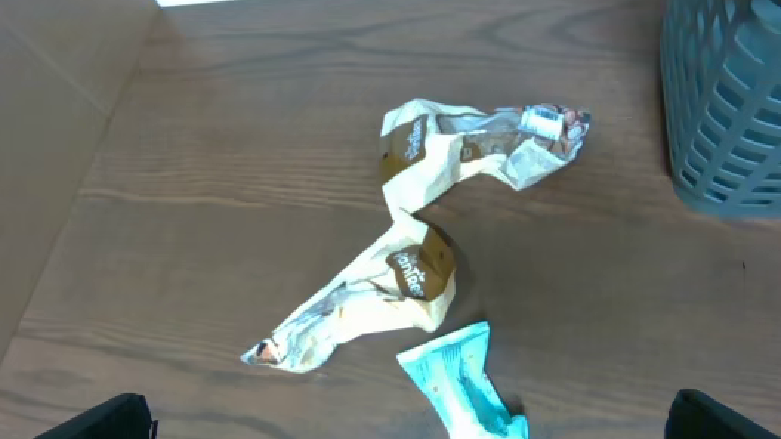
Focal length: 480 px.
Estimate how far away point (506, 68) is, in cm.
55.5
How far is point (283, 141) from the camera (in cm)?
59.5
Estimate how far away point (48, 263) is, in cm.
61.0
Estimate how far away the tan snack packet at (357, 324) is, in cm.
44.9
